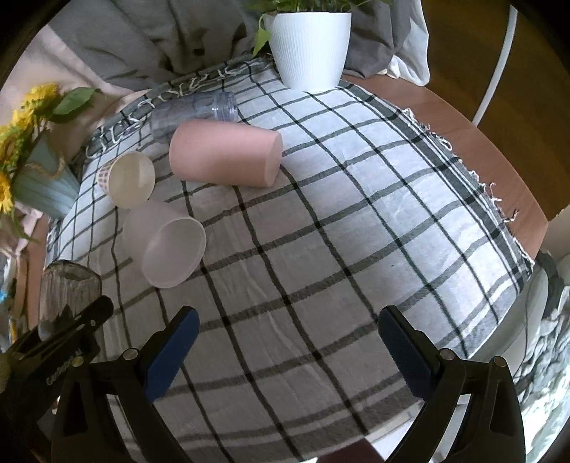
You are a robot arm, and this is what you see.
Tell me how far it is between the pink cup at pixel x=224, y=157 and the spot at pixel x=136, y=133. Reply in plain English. About 12.5 in.
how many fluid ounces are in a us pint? there are 16 fluid ounces in a us pint.
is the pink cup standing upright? no, it's lying on its side
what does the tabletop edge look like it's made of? it looks like brown wood.
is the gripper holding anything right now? no, nothing between the fingers
